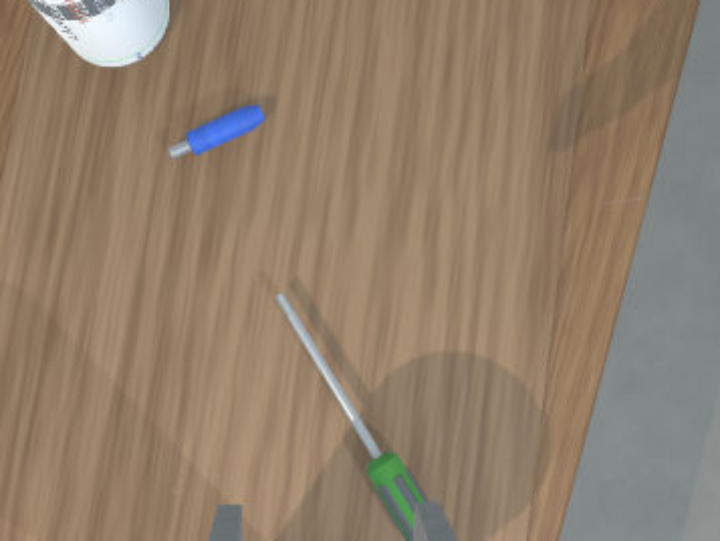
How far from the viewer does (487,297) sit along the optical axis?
11.37 inches

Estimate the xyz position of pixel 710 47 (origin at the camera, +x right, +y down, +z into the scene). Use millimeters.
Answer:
(520, -330, 1052)

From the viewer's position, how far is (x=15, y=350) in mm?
288

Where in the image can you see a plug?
[218,132]

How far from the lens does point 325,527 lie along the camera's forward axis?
0.274 metres

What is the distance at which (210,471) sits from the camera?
27.8cm

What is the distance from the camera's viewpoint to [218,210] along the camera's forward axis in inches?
11.70

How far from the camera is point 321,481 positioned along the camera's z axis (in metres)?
0.277

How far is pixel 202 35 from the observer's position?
311mm

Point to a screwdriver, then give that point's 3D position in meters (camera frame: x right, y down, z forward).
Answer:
(382,465), at (0.008, 0.081, 0.263)

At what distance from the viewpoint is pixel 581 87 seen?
0.306 meters

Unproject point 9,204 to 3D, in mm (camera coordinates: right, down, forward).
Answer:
(-171, -31, 299)
